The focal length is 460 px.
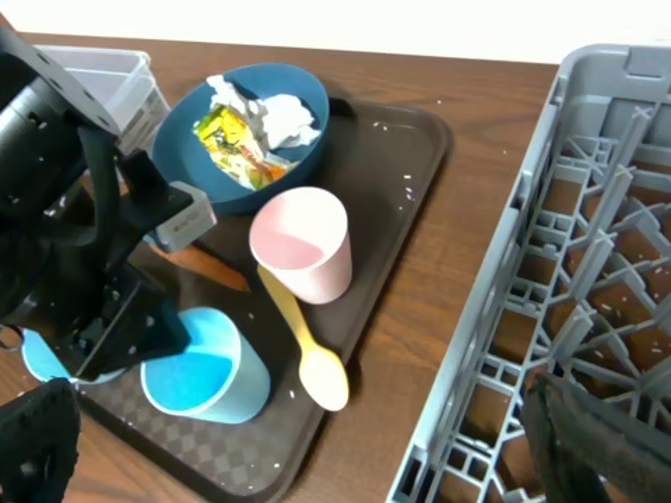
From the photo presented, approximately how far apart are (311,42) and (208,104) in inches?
6.71

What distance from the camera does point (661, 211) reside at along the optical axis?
367 mm

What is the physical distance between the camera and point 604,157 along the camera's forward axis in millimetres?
400

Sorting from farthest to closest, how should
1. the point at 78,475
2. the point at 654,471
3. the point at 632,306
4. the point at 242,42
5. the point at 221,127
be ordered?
1. the point at 242,42
2. the point at 221,127
3. the point at 78,475
4. the point at 632,306
5. the point at 654,471

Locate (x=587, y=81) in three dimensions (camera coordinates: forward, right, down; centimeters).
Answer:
(37.2, 19.6, -13.3)

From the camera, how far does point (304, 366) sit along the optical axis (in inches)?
14.04

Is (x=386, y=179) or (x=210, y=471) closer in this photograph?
(x=210, y=471)

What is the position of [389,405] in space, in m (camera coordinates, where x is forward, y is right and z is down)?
(0.352, 0.040, 0.118)

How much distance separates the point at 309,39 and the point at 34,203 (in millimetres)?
479

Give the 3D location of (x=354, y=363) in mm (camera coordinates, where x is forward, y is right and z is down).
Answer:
(373, 14, 91)

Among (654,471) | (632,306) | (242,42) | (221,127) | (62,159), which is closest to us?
(654,471)

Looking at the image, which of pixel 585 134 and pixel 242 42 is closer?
pixel 585 134

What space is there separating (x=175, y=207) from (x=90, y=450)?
0.841 ft

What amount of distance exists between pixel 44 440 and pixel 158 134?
1.556ft

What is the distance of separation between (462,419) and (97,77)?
596 millimetres

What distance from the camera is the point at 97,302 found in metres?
0.249

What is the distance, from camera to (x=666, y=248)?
352 millimetres

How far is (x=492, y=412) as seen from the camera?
1.080ft

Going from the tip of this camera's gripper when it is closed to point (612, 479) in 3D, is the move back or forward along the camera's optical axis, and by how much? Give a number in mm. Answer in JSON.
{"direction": "back", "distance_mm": 25}

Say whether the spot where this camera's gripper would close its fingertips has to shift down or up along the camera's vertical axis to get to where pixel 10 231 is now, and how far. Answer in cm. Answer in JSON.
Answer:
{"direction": "up", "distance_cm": 4.4}

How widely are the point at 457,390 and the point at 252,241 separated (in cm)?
17.7

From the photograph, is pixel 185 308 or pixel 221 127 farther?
pixel 221 127

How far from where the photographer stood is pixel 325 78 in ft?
1.831

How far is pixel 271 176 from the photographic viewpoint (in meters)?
0.472

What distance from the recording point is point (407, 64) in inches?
21.20

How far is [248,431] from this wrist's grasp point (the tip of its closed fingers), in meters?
0.292

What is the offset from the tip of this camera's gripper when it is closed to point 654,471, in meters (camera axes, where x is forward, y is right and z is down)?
(-0.029, 0.052, -0.005)
